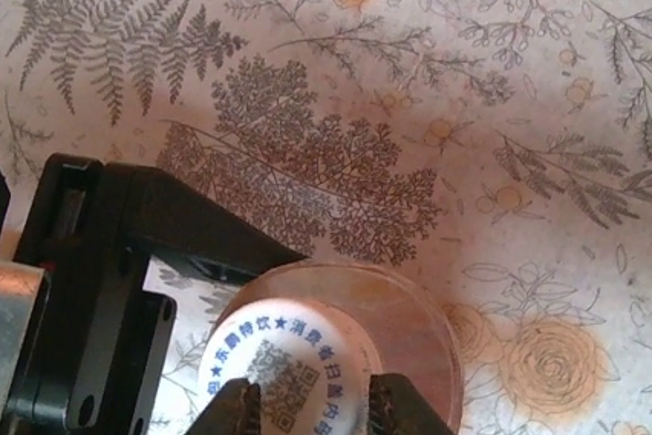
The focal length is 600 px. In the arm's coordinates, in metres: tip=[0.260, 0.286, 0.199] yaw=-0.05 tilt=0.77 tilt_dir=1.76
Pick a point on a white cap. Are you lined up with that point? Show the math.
White cap: at (309, 357)
Going straight down, the gripper lands at: (327, 403)
Gap right in the image ~ -0.003 m
Gap up in the image ~ 0.008 m
Image right, in the arm's axes = (cos(yaw), sin(yaw)) = (cos(-0.05), sin(-0.05)) = (0.999, -0.050)
Image up, in the arm's axes = (-sin(yaw), cos(yaw)) = (0.050, 0.999)
Move = gap right * image right + gap up * image up = -0.003 * (0.999, -0.050) + 0.008 * (0.050, 0.999) = (-0.003, 0.008) m
New position = tip + move = (0.260, 0.286) + (-0.003, 0.008) = (0.257, 0.294) m
Distance to move = sqrt((-0.003)**2 + 0.008**2) = 0.009 m
Lined up (within 0.02 m)? 0.009 < 0.02, so yes
